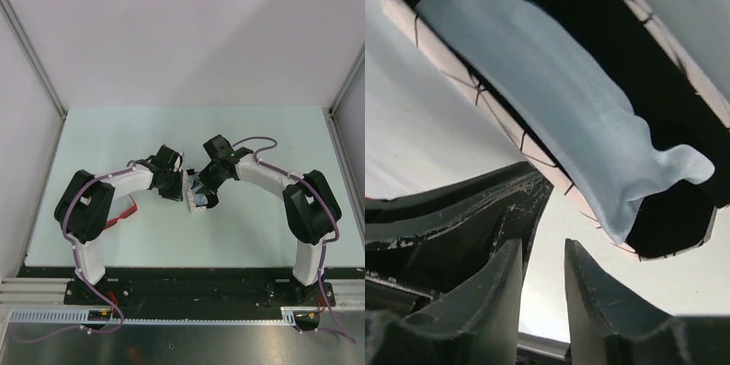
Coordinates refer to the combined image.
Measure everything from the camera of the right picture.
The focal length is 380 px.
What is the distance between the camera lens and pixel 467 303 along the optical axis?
3.30 inches

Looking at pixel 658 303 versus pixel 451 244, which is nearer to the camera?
pixel 451 244

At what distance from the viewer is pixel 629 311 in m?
0.078

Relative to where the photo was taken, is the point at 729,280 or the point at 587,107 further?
the point at 729,280

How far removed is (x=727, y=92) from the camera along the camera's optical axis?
0.144 m

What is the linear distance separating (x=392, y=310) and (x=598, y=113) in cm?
12.3

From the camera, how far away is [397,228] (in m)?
0.155

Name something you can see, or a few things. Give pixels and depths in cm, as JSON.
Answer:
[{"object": "flat light-blue cloth", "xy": [561, 104], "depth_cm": 17.1}]

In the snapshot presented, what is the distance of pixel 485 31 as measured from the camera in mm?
163

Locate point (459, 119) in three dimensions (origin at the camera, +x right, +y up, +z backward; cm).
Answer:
(-5.5, 3.9, -23.9)

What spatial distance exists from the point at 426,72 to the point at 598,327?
0.196 m

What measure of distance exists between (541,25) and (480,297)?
0.388 ft

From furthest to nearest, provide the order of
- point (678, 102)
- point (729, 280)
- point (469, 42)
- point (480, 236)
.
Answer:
point (729, 280) → point (480, 236) → point (469, 42) → point (678, 102)

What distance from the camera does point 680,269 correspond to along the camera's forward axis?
9.11 inches

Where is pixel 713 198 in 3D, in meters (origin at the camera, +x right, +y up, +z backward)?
(0.072, -0.007, -0.166)

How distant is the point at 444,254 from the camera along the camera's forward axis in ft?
0.562

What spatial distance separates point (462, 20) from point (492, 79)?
0.027 meters

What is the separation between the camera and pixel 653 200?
18.3 cm
